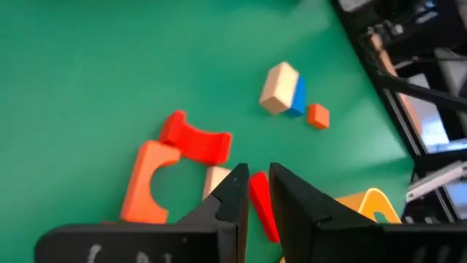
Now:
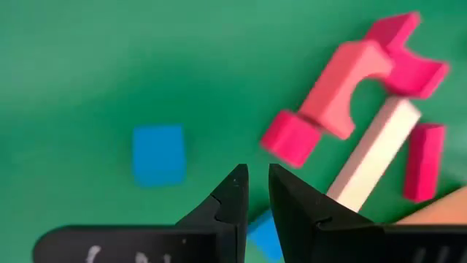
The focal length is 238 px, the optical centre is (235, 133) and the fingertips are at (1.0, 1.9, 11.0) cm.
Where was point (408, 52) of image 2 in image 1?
[198, 131]
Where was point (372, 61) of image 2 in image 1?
[159, 154]
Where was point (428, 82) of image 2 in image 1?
[219, 150]
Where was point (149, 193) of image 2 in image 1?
out of view
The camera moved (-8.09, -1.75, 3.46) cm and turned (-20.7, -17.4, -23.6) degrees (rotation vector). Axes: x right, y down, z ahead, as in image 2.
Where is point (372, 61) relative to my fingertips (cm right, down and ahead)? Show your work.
Match in image 1: (159, 154)
Lens distortion: small
Corrected for the turn = (159, 154) rotated by (20.7, 17.4, 23.6) degrees = (246, 51)
Disparity in x = 246 - 372 = -126 px
Pixels from centre = 246 - 235 = 11 px
Depth = (focal length · move right - pixels from centre · move ahead) / disparity = (238 · (-8.09) - 11 · 3.46) / (-126) = (-1925.42 - 38.06) / (-126) = -1963.48 / (-126) = 15.6 cm
Right of the camera = (x - centre x) · depth / focal length = (372 - 235) · 15.6 / 238 = 9.0 cm
Down from the camera = (y - centre y) · depth / focal length = (61 - 133) · 15.6 / 238 = -4.7 cm
From the fingertips = (right, down, depth) - fingertips = (9.0, -4.7, 15.6) - (1.0, 1.9, 11.0) = (8.0, -6.6, 4.6) cm
If I closed now, would that point be between the fingertips? no
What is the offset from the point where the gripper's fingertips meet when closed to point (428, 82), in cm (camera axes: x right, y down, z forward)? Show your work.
Match in image 1: (219, 150)
Lens distortion: small
Corrected for the turn = (219, 150) rotated by (20.7, 17.4, 23.6) degrees = (305, 70)
Disparity in x = 305 - 428 = -123 px
Pixels from centre = 305 - 235 = 70 px
Depth = (focal length · move right - pixels from centre · move ahead) / disparity = (238 · (-8.09) - 70 · 3.46) / (-123) = (-1925.42 - 242.2) / (-123) = -2167.62 / (-123) = 17.6 cm
Right of the camera ≈ 14.5 cm
Down from the camera ≈ -3.9 cm
From the fingertips = (right, down, depth) - fingertips = (14.5, -3.9, 17.6) - (1.0, 1.9, 11.0) = (13.5, -5.8, 6.6) cm
If I closed now, would that point be between the fingertips? no
